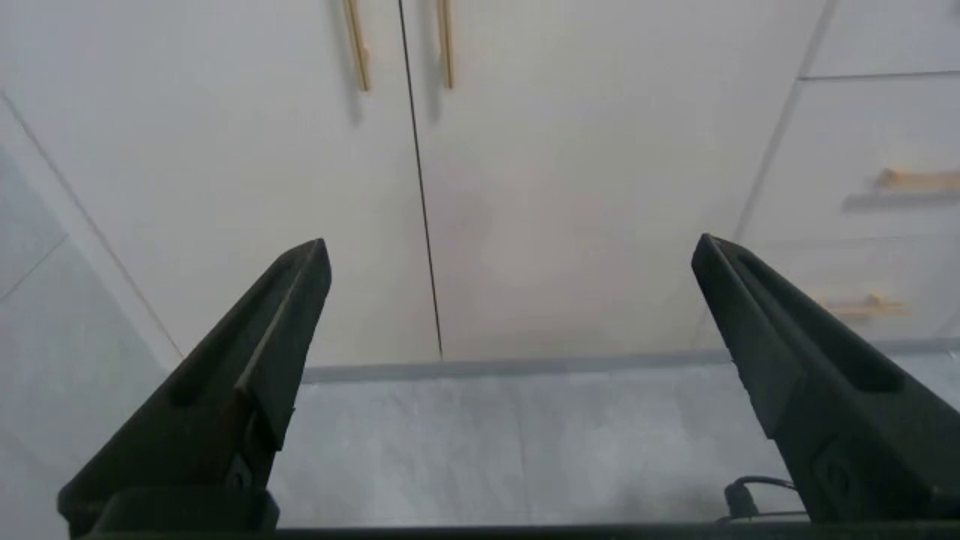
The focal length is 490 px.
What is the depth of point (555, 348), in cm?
78.4
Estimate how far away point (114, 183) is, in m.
0.524
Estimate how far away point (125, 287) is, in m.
0.625
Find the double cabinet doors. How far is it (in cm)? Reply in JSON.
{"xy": [405, 165], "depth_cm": 53.6}
